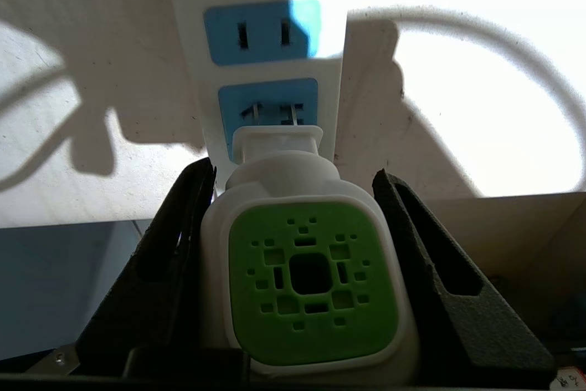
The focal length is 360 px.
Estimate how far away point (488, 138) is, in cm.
17.8
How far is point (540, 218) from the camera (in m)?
1.28
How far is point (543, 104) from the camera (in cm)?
16.4
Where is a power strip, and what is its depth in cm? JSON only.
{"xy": [264, 59], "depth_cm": 11.5}
